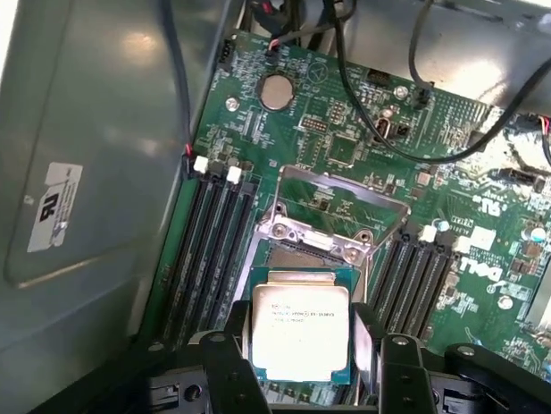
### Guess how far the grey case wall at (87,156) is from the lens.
12.6 cm from the camera.

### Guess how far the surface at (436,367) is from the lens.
9.9 cm from the camera.

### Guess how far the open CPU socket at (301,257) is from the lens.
21.7 cm from the camera.

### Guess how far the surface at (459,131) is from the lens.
20.9 cm from the camera.

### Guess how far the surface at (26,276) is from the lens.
11.4 cm from the camera.

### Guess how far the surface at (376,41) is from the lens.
22.4 cm from the camera.

